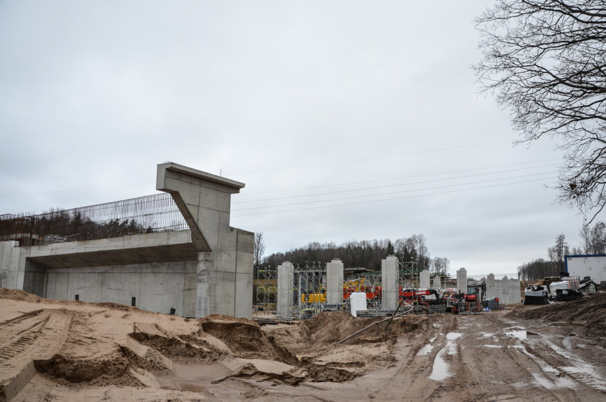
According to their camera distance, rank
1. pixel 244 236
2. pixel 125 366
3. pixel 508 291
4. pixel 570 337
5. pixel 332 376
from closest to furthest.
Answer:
pixel 125 366, pixel 332 376, pixel 570 337, pixel 244 236, pixel 508 291

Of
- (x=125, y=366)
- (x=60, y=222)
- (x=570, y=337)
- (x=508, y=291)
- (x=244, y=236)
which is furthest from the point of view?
(x=508, y=291)

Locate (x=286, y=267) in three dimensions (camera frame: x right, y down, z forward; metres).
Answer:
(-1.24, 4.84, 32.59)

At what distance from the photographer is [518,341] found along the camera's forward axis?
46.2ft

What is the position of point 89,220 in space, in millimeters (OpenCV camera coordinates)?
(-10307, 958, 21453)

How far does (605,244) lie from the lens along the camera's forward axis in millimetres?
38531

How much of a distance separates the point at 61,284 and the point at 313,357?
1592 cm

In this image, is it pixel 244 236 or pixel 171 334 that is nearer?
pixel 171 334

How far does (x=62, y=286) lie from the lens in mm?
22594

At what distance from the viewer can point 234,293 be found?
16812 mm

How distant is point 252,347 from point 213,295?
4.50m

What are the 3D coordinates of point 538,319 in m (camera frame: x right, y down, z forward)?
(10.55, 5.30, 19.92)

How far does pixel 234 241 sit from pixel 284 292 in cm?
1567

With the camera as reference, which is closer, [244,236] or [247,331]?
[247,331]

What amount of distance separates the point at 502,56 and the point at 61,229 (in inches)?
873

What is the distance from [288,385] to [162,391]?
2.55 m

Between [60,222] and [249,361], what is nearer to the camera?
[249,361]

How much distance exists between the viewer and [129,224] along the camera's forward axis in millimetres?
19422

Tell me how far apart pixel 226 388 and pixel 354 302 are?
1850 cm

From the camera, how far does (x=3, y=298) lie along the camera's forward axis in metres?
10.7

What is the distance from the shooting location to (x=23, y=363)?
6.68 metres

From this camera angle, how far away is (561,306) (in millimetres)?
20578

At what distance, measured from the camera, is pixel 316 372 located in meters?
10.0
